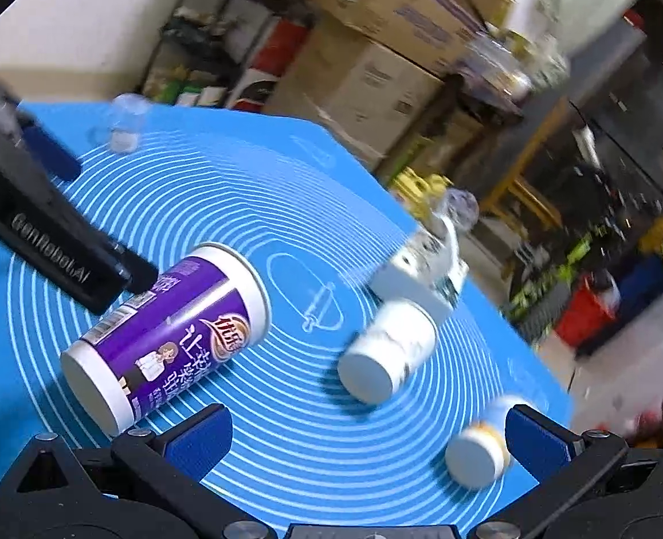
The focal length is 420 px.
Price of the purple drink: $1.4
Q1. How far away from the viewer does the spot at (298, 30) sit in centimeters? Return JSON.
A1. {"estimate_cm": 118.2}

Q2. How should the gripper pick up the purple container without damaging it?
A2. Close the jaws gently around the middle of its sides, since squeezing too hard could dent it.

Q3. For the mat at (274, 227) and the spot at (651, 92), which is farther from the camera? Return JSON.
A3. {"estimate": "spot at (651, 92)"}

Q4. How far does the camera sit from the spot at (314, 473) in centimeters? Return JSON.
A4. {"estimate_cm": 27.3}

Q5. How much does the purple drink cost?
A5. $1.4

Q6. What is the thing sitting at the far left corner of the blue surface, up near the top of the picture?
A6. It looks like a small clear cup or container.

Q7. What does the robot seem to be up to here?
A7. It seems to be picking up or sorting containers lying on a blue tabletop.

